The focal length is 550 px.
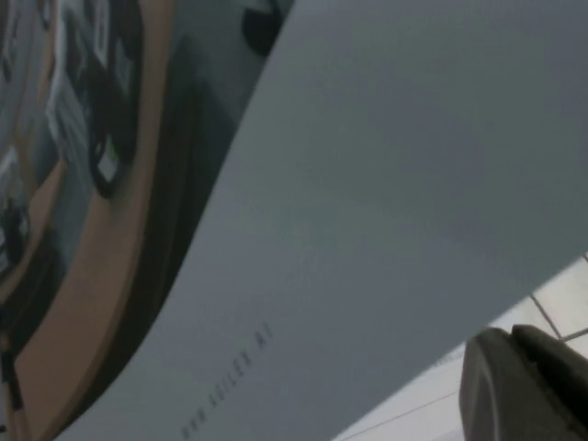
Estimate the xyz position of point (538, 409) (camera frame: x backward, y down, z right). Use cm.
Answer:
(-7.9, 2.6, 3.5)

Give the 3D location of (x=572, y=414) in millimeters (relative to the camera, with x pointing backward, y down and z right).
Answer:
(-79, 27, 40)

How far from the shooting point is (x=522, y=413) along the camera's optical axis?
7.8cm

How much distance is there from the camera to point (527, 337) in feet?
0.338

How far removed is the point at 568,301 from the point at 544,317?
2.4cm

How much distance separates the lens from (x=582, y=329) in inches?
13.36

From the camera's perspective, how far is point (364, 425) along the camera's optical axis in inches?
10.50

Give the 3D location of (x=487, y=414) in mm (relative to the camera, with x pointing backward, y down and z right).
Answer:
(-95, 32, 33)

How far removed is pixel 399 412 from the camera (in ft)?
0.894

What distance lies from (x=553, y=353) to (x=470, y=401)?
20 mm

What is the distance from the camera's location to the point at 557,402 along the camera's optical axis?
0.267 feet

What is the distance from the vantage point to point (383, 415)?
0.885 ft

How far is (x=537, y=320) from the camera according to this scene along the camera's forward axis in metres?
0.338

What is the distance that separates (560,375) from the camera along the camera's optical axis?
9.0 centimetres
